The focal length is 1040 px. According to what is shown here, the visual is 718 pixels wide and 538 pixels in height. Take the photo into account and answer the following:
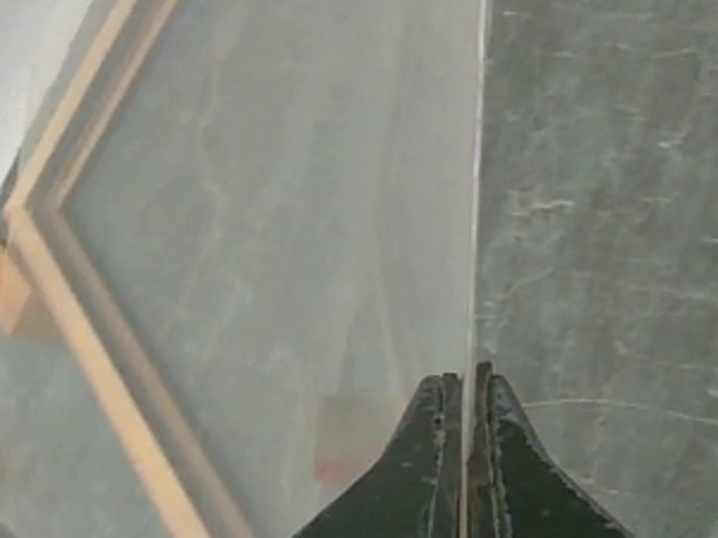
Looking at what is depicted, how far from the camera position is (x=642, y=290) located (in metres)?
0.278

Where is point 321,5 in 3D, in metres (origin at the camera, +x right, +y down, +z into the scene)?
(-0.013, -0.102, 0.407)

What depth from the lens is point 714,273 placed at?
263 mm

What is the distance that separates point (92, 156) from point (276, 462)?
202mm

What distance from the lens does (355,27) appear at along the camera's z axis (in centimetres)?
39.0

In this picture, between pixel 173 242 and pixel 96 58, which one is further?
pixel 96 58

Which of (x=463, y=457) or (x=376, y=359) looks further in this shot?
(x=376, y=359)

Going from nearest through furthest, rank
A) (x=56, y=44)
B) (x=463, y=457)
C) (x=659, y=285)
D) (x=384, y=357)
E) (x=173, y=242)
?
1. (x=463, y=457)
2. (x=659, y=285)
3. (x=384, y=357)
4. (x=173, y=242)
5. (x=56, y=44)

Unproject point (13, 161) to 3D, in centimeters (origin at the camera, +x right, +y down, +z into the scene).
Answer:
(-18.2, -5.7, 57.6)

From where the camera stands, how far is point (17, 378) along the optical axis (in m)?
0.506

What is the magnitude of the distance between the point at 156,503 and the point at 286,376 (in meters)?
0.078

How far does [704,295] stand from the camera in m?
0.264

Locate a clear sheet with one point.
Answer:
(283, 135)

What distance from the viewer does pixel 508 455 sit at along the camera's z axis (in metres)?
0.106

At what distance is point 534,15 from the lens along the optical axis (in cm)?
32.7

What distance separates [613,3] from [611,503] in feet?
0.484

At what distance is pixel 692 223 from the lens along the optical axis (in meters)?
0.271

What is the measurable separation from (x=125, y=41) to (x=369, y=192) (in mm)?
195
